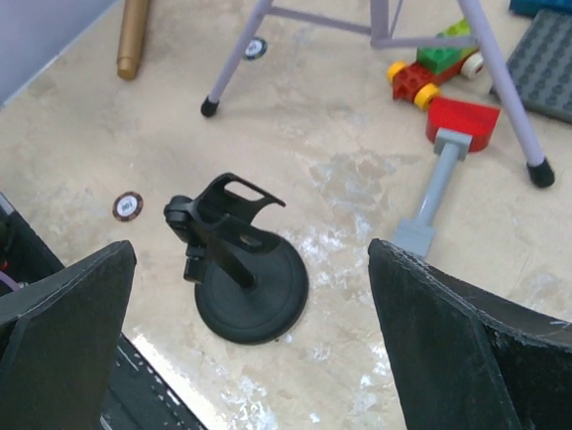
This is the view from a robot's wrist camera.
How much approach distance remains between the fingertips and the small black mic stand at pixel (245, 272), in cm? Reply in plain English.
Only counting the approach direction, the small black mic stand at pixel (245, 272) is forward of the fingertip plane by 13.9 cm.
